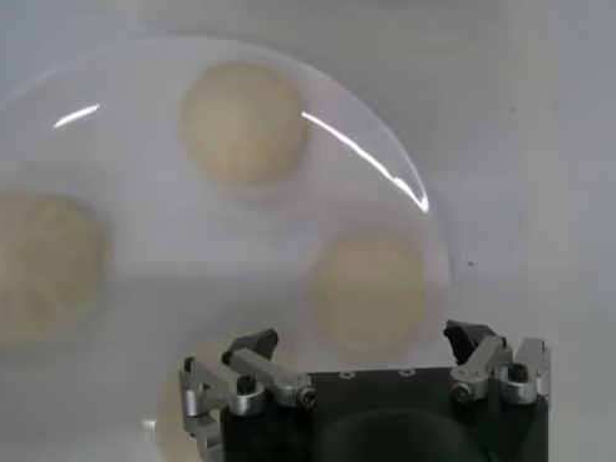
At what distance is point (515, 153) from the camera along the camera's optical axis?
0.365 m

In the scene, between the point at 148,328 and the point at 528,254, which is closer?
the point at 148,328

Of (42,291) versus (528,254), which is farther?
(528,254)

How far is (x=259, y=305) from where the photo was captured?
283 millimetres

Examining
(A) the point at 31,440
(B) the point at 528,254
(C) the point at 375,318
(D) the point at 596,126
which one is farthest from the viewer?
(D) the point at 596,126

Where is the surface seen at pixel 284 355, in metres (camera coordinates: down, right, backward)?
(0.084, -0.016, -0.279)

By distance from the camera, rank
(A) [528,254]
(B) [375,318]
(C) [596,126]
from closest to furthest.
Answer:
(B) [375,318], (A) [528,254], (C) [596,126]

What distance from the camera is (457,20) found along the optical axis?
1.255 feet

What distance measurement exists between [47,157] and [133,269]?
83 millimetres

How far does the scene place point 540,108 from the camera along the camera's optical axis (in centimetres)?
38.5

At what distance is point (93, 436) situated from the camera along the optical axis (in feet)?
0.802

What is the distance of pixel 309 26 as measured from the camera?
0.342m

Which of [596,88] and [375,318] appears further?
[596,88]

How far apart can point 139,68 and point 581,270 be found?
1.292 feet

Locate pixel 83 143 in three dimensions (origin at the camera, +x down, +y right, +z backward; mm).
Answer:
(-54, -139, -268)

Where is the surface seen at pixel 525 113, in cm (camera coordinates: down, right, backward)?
(-11.2, 20.7, -37.9)

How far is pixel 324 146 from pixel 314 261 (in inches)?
3.41

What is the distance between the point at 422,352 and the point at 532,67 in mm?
303

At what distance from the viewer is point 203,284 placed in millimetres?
278

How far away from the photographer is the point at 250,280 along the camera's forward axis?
0.285m

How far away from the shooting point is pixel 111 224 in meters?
0.270

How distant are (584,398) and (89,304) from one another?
1.269 feet

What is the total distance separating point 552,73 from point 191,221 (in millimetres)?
377
